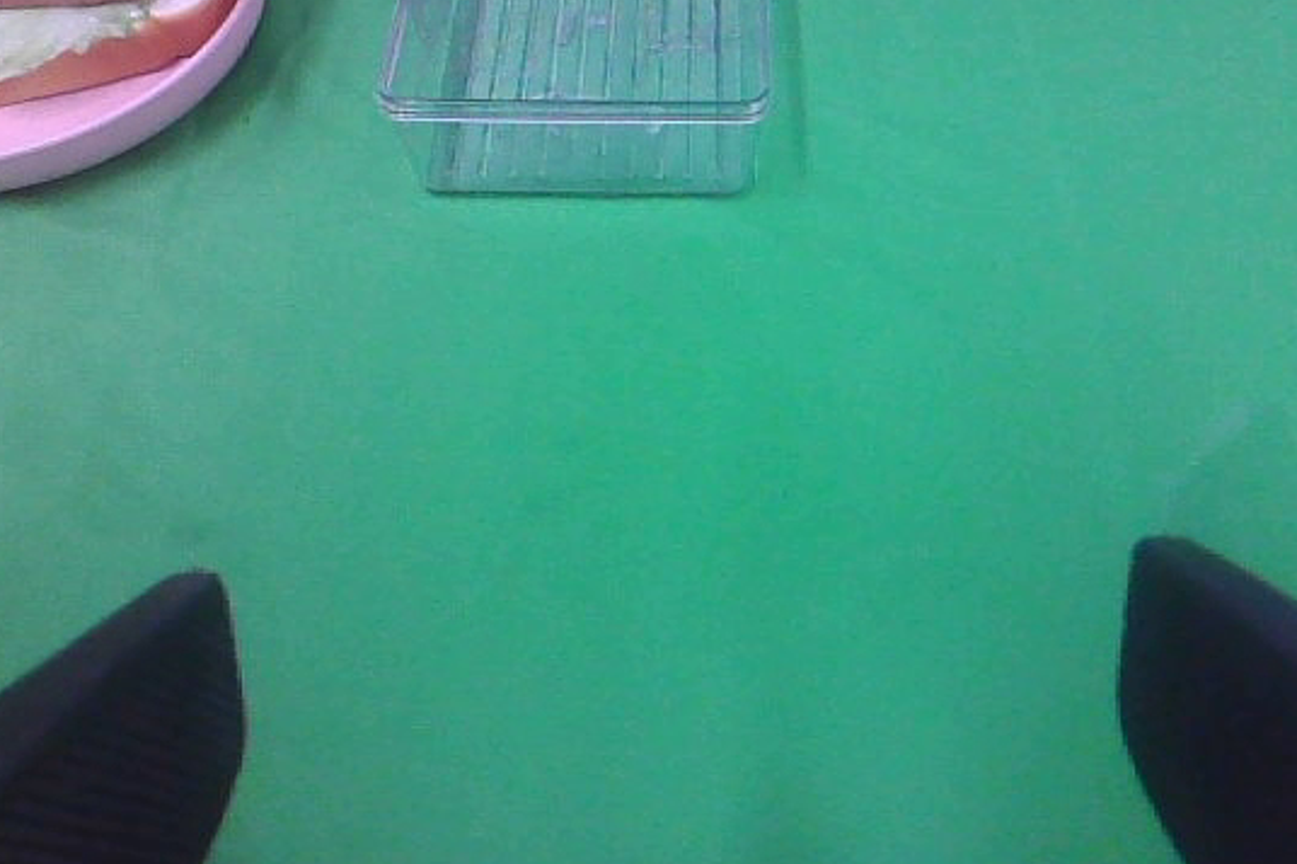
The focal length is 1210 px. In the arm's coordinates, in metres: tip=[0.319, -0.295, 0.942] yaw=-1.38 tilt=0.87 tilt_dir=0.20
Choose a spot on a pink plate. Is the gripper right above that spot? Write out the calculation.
Pink plate: pixel (42, 139)
Where the gripper would land: (658, 857)
Gap right in the image: about -0.214 m
Gap up in the image: about 0.233 m
Image right, in the arm's axes = (cos(yaw), sin(yaw)) = (cos(-1.38), sin(-1.38)) = (0.190, -0.982)
Image up, in the arm's axes = (-sin(yaw), cos(yaw)) = (0.982, 0.190)
Move = gap right * image right + gap up * image up = -0.214 * (0.190, -0.982) + 0.233 * (0.982, 0.190) = (0.188, 0.254) m
Goal = tip + move = (0.319, -0.295) + (0.188, 0.254) = (0.507, -0.041) m
Distance to move = sqrt(0.188^2 + 0.254^2) = 0.316 m
Lined up (within 0.02 m)? 0.316 >= 0.02, so no
